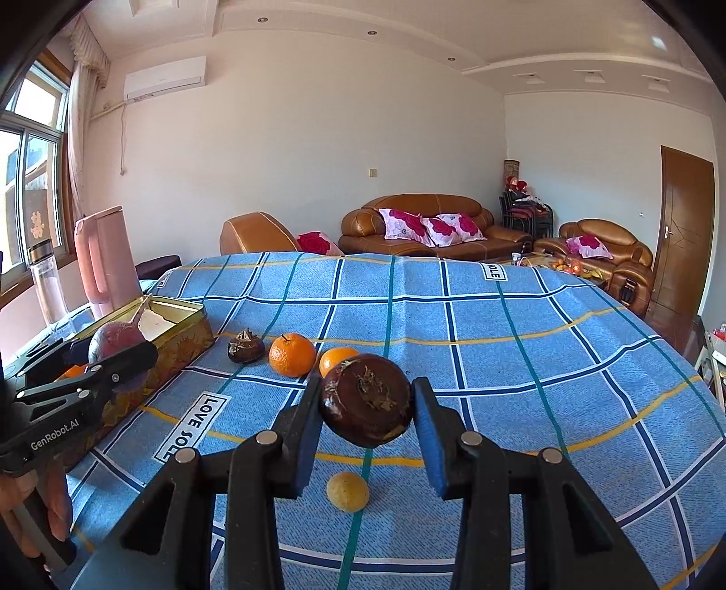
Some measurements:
Question: Could a parallel gripper set to 8.8 cm close around the dark brown chestnut-like bulb @ x=366, y=402?
Answer: Yes

Question: Please estimate how far the small yellow fruit @ x=346, y=488 lies from the blue checked cloth @ x=540, y=361. Tell me briefly.
Answer: 22.8 cm or so.

Question: I want the one farther from the camera, the blue checked cloth @ x=540, y=361 or the small yellow fruit @ x=346, y=488. Answer in a sentence.
Answer: The blue checked cloth is the farther one.

Question: How far off is the dark brown chestnut-like bulb @ x=366, y=402 from whoever took this picture? Tell me briefly.
Answer: Depth: 10.2 cm.

